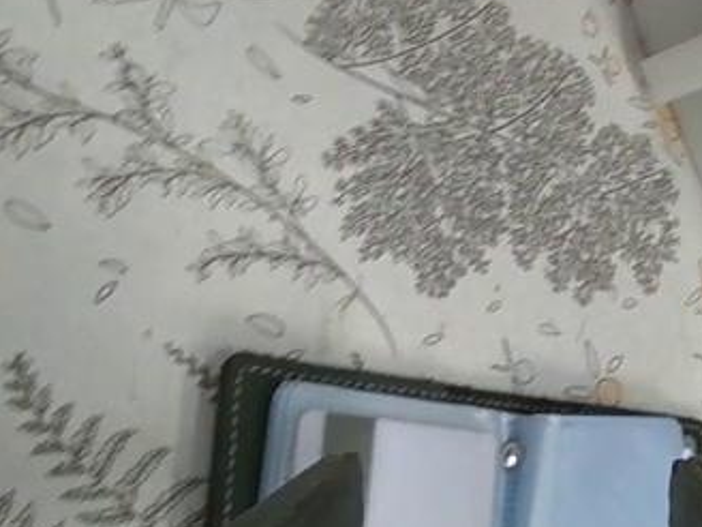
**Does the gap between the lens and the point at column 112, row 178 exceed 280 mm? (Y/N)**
N

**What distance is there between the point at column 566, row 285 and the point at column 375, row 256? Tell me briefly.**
Approximately 61 mm.

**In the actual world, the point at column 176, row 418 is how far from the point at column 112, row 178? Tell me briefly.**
Somewhere around 50 mm.

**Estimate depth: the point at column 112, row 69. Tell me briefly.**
Roughly 204 mm from the viewpoint.

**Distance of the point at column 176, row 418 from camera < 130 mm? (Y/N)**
N

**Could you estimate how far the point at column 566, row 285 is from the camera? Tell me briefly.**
Roughly 253 mm.

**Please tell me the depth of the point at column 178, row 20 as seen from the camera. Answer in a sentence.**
The depth is 212 mm.

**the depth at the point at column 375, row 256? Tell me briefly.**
Approximately 226 mm.

